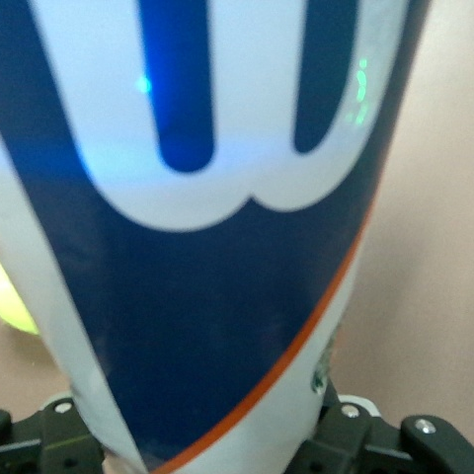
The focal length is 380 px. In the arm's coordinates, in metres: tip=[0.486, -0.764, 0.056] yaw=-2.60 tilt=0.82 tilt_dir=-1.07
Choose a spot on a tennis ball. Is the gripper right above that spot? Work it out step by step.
Tennis ball: at (7, 303)
Spot straight below the gripper: (220, 427)
Error right in the image ≈ -0.117 m
Error up in the image ≈ 0.053 m
Image right, in the arm's axes = (cos(yaw), sin(yaw)) = (cos(-2.60), sin(-2.60)) = (-0.857, -0.516)
Image up, in the arm's axes = (-sin(yaw), cos(yaw)) = (0.516, -0.857)
Move = error right * image right + error up * image up = -0.117 * (-0.857, -0.516) + 0.053 * (0.516, -0.857) = (0.128, 0.015) m
Target = tip + move = (0.486, -0.764) + (0.128, 0.015) = (0.614, -0.749) m
Length of the move = sqrt(0.128^2 + 0.015^2) = 0.129 m
Lined up (within 0.02 m)? 0.129 >= 0.02, so no
